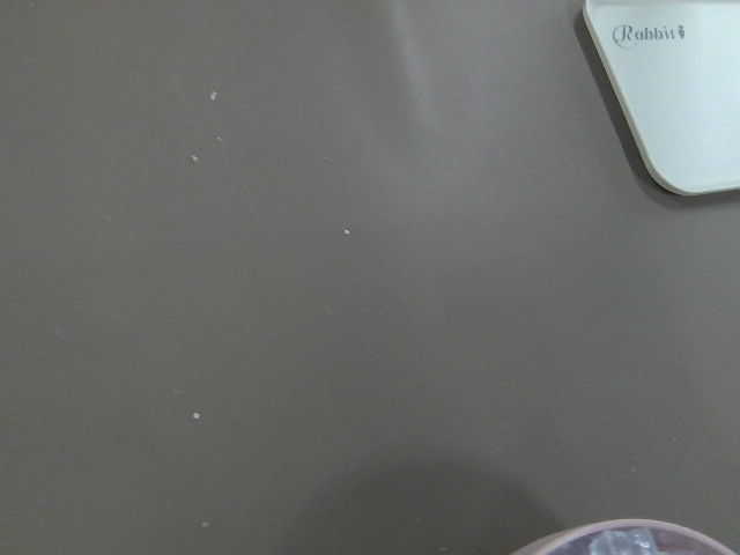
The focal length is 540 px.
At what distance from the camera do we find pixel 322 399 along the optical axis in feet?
1.107

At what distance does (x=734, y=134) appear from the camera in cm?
49.2

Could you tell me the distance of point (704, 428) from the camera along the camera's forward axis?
38.6cm

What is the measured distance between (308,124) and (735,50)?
17.61 inches

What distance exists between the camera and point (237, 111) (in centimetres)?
39.3

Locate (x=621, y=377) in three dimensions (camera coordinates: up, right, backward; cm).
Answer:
(-7.0, 18.0, -38.6)

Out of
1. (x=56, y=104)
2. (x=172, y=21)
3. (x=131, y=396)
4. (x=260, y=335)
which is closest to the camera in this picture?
(x=131, y=396)

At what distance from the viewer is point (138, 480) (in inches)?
11.87

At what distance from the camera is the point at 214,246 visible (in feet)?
1.166

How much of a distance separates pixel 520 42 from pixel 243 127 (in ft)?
0.858

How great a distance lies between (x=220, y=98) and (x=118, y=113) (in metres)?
0.070

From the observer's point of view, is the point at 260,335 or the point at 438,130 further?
the point at 438,130

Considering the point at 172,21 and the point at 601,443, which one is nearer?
the point at 601,443

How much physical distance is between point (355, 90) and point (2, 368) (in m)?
0.304

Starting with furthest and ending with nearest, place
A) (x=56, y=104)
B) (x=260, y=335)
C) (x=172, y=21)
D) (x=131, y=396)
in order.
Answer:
(x=172, y=21) → (x=56, y=104) → (x=260, y=335) → (x=131, y=396)

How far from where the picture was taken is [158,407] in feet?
1.037

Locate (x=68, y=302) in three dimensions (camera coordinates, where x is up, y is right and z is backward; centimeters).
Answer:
(-1.3, -18.3, -32.5)

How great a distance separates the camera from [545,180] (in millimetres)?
431

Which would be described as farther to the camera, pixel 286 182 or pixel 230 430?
pixel 286 182

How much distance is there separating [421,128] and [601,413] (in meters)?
0.248

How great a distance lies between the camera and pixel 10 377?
30.5 cm

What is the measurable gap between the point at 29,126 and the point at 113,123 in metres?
0.052

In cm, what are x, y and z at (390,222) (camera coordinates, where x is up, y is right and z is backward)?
(4.2, 1.4, -38.9)
